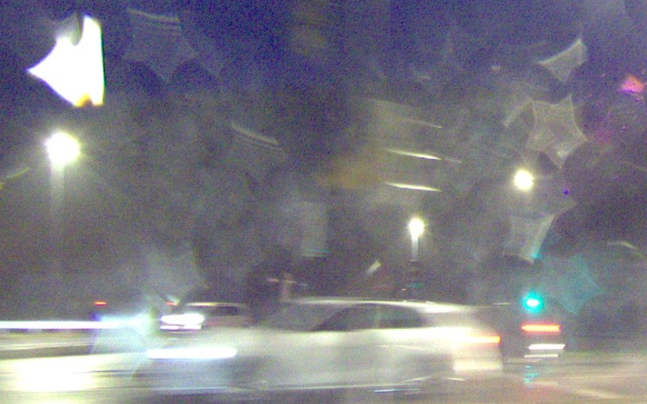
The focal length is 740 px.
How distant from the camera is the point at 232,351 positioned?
10.0 meters

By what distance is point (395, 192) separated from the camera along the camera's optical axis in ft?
25.9

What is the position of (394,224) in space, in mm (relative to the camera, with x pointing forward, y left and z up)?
(7769, -737, -211)

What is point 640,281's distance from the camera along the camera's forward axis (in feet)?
70.3

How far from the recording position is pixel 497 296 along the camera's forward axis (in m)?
40.5

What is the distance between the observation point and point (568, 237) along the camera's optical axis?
39726 mm

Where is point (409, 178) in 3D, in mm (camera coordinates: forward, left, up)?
(7916, -914, 249)

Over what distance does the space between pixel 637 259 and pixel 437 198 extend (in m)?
16.3

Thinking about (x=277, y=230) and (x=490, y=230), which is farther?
(x=490, y=230)

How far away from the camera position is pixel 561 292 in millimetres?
39516

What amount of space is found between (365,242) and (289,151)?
133 centimetres

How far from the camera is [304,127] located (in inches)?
336

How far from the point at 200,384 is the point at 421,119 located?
182 inches

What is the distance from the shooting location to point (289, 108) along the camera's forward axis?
848 cm

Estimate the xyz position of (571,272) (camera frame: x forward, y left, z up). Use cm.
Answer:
(3771, -1307, -350)

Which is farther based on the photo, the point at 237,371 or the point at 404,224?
the point at 237,371

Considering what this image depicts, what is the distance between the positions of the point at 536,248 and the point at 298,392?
106 ft

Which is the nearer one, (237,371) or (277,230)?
(277,230)

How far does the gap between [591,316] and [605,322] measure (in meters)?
1.79

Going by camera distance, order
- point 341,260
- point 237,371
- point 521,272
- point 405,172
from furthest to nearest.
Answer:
point 521,272
point 237,371
point 341,260
point 405,172

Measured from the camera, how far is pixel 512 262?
40.5 meters

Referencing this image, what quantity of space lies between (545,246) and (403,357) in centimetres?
3151

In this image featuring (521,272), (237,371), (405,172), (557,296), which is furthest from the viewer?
(521,272)
